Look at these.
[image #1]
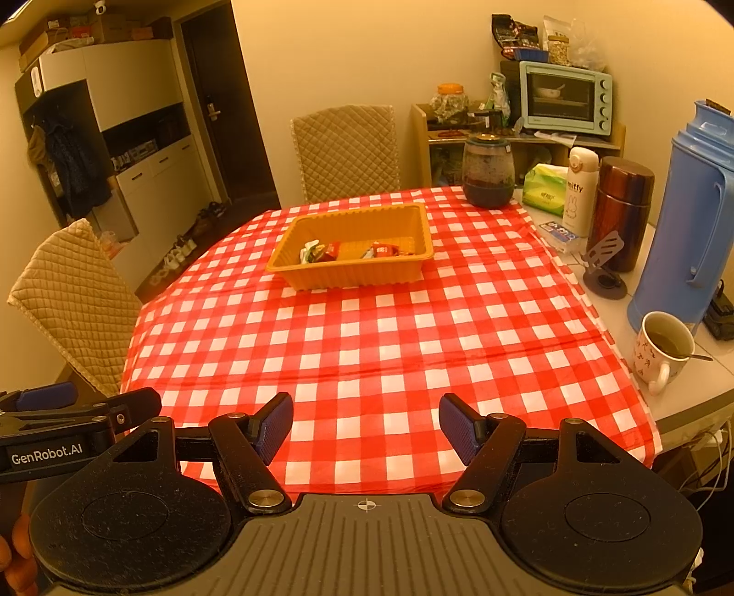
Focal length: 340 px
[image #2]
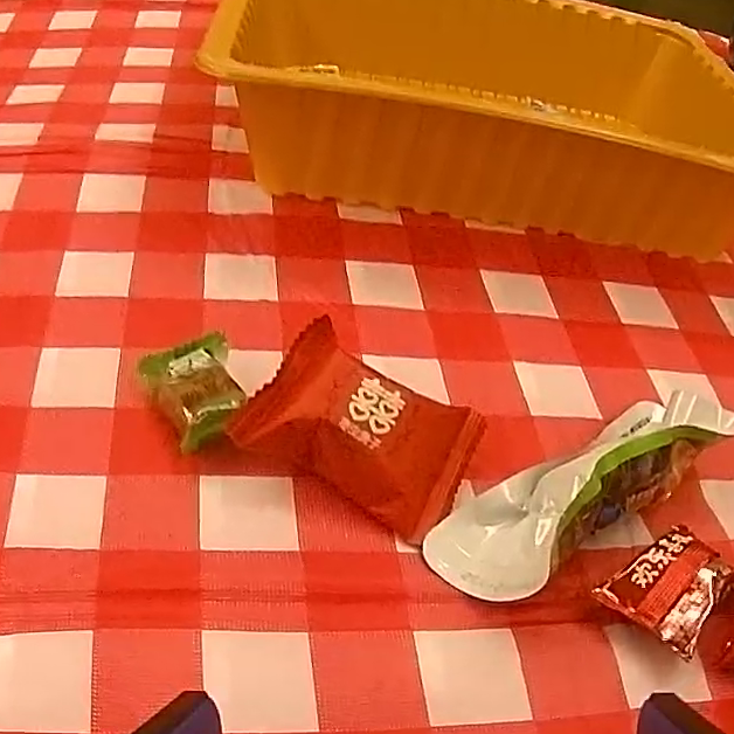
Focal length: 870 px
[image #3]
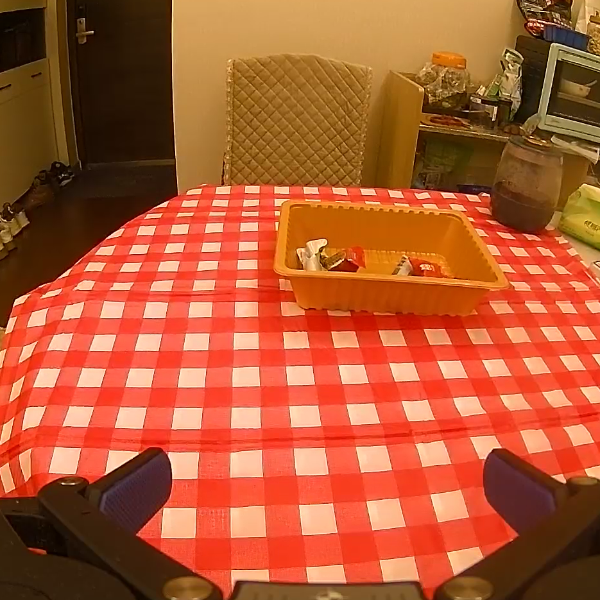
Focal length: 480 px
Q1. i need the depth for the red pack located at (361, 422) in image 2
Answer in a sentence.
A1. The red pack located at (361, 422) in image 2 sits about 241 mm away.

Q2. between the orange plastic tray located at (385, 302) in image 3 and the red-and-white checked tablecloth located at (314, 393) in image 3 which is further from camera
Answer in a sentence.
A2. The orange plastic tray sits farther back.

